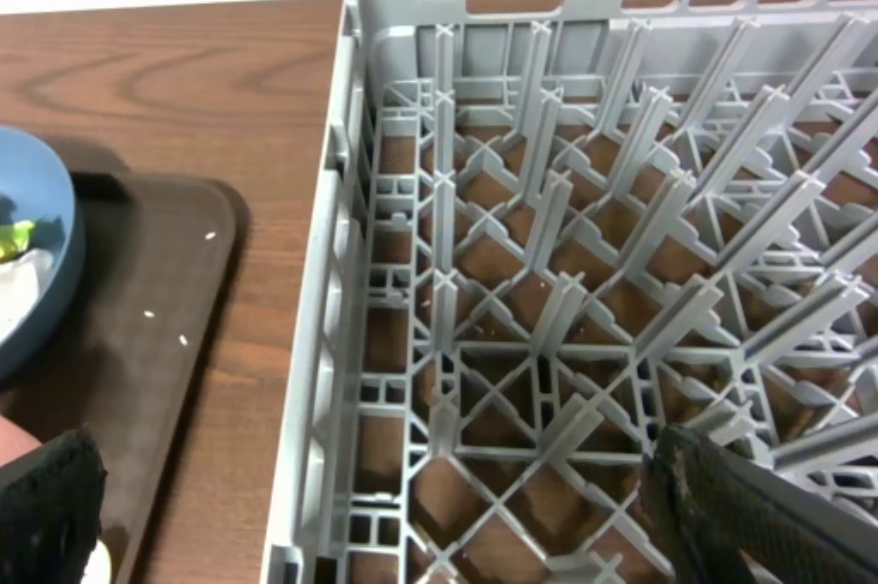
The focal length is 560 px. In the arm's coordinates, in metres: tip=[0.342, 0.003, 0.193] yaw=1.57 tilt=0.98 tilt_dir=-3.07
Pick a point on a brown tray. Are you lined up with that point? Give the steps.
Brown tray: pixel (105, 380)
Going straight down, the gripper lands at: (412, 560)
Gap right in the image: about -0.176 m
Gap up in the image: about 0.095 m
Image right, in the arm's axes = (cos(yaw), sin(yaw)) = (cos(1.57), sin(1.57)) = (0.001, 1.000)
Image up, in the arm's axes = (-sin(yaw), cos(yaw)) = (-1.000, 0.001)
Move = gap right * image right + gap up * image up = -0.176 * (0.001, 1.000) + 0.095 * (-1.000, 0.001) = (-0.095, -0.176) m
Target = tip + move = (0.342, 0.003) + (-0.095, -0.176) = (0.247, -0.173) m
Distance to move = sqrt((-0.095)^2 + (-0.176)^2) = 0.200 m
Lined up (within 0.02 m)? 0.200 >= 0.02, so no
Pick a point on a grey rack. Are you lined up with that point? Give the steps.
Grey rack: pixel (614, 251)
Going straight down, the gripper lands at: (412, 560)
Gap right in the image: about 0.120 m
Gap up in the image: about 0.155 m
Image right, in the arm's axes = (cos(yaw), sin(yaw)) = (cos(1.57), sin(1.57)) = (0.001, 1.000)
Image up, in the arm's axes = (-sin(yaw), cos(yaw)) = (-1.000, 0.001)
Move = gap right * image right + gap up * image up = 0.120 * (0.001, 1.000) + 0.155 * (-1.000, 0.001) = (-0.155, 0.120) m
Target = tip + move = (0.342, 0.003) + (-0.155, 0.120) = (0.187, 0.123) m
Distance to move = sqrt((-0.155)^2 + 0.120^2) = 0.196 m
Lined up (within 0.02 m)? 0.196 >= 0.02, so no
